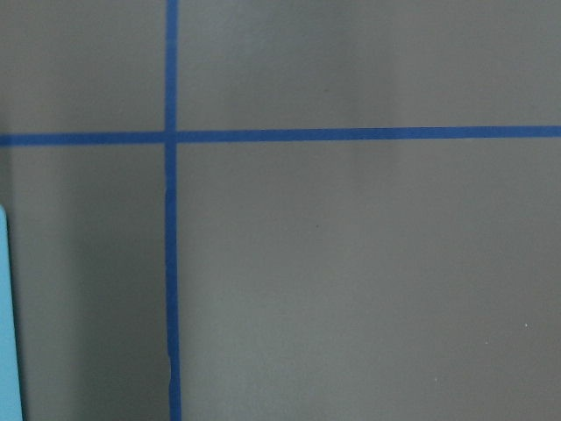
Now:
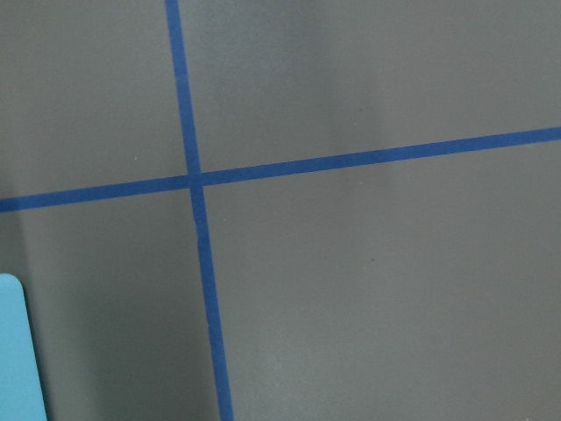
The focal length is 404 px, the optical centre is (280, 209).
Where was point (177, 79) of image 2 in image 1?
[166, 43]
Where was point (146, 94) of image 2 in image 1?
[136, 52]
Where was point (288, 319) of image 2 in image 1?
[239, 273]
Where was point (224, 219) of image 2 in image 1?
[193, 176]
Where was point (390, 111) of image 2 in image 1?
[356, 98]
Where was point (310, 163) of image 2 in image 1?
[277, 135]
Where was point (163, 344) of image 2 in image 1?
[123, 280]
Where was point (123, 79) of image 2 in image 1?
[117, 36]
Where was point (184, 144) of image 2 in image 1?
[165, 103]
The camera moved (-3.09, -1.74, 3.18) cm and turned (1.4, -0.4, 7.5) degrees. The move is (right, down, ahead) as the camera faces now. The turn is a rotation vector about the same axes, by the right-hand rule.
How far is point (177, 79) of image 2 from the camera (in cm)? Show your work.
Same point in image 1: (166, 43)
Lens distortion: small
Corrected for the turn = (166, 43) rotated by (-1.4, 0.4, -7.5) degrees = (150, 71)
Parallax in x = 150 - 177 = -27 px
Pixels from centre = 150 - 280 = -130 px
Depth = (focal length * move right - pixels from centre * move ahead) / parallax = (404 * (-3.09) - (-130) * 3.18) / (-27) = (-1248.36 - (-413.4)) / (-27) = -834.96 / (-27) = 30.9 cm
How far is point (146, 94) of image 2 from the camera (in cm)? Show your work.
Same point in image 1: (136, 52)
Lens distortion: small
Corrected for the turn = (136, 52) rotated by (-1.4, 0.4, -7.5) degrees = (122, 83)
Parallax in x = 122 - 146 = -24 px
Pixels from centre = 122 - 280 = -158 px
Depth = (focal length * move right - pixels from centre * move ahead) / parallax = (404 * (-3.09) - (-158) * 3.18) / (-24) = (-1248.36 - (-502.44)) / (-24) = -745.92 / (-24) = 31.1 cm
